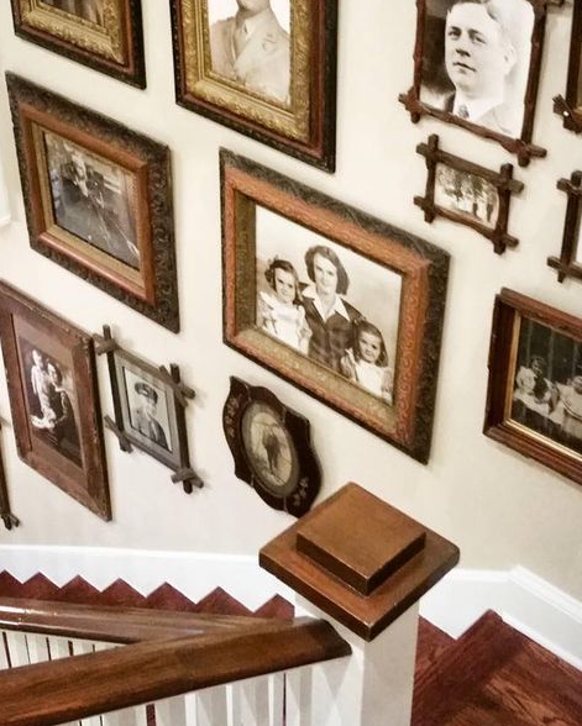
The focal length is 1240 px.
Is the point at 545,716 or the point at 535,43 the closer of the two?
the point at 535,43

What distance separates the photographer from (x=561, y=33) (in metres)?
2.59

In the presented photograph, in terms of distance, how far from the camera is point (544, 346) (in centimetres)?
300

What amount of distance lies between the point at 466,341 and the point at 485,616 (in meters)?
0.88

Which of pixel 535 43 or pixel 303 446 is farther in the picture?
pixel 303 446

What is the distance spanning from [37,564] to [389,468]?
242cm

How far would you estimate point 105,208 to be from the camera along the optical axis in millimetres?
3992

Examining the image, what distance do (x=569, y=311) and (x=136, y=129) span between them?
59.1 inches

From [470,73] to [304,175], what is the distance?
690 millimetres

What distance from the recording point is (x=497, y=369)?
123 inches

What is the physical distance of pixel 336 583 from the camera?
1784mm

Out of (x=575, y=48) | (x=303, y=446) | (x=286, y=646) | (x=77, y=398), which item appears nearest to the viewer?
(x=286, y=646)

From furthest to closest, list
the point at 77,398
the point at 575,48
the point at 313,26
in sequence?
the point at 77,398, the point at 313,26, the point at 575,48

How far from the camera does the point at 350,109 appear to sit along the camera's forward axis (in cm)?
309

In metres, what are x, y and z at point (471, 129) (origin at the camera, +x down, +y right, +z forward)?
(-0.54, 0.42, 2.84)

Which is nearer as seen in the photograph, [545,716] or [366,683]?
[366,683]

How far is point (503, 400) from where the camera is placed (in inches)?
125

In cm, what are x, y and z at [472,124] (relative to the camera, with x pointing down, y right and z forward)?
(-55, 42, 283)

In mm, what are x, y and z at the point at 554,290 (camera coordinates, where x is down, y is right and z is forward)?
(-170, 615, 2914)

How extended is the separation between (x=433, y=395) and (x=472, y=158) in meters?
0.72

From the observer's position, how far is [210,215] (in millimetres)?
3674

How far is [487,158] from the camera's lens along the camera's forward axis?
9.41 ft

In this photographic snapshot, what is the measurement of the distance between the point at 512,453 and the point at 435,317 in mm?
412
